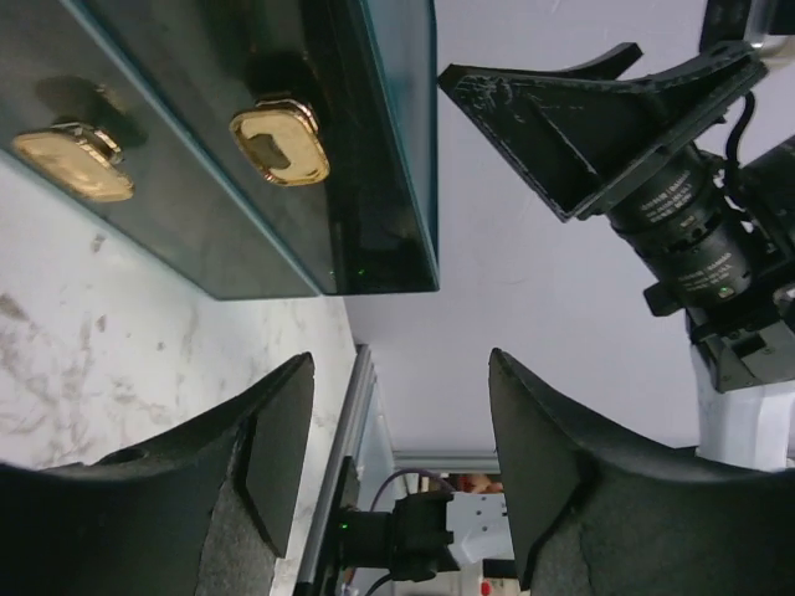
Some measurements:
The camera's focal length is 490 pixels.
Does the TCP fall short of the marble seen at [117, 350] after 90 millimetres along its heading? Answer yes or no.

No

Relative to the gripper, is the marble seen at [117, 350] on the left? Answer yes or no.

Yes

